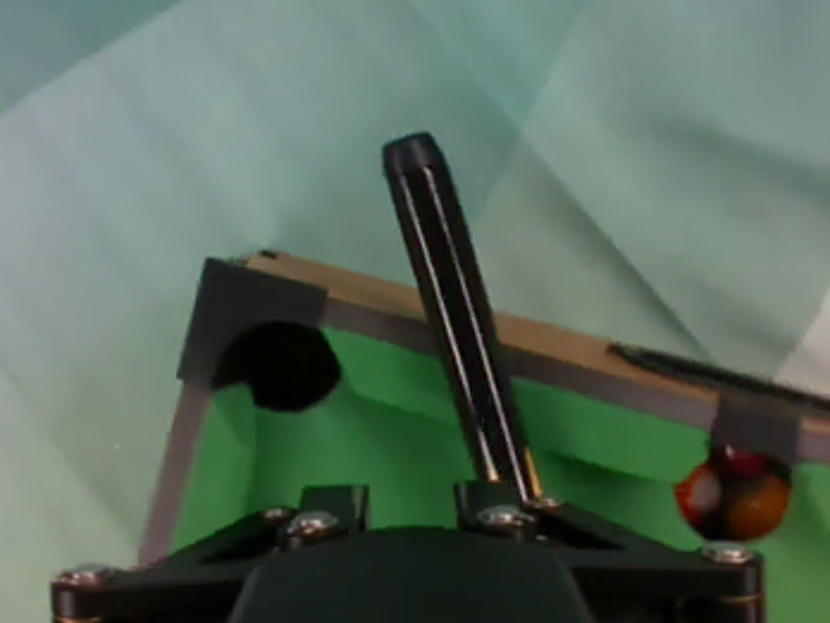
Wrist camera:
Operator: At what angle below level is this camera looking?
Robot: 81 degrees
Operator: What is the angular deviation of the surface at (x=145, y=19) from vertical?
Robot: 90 degrees
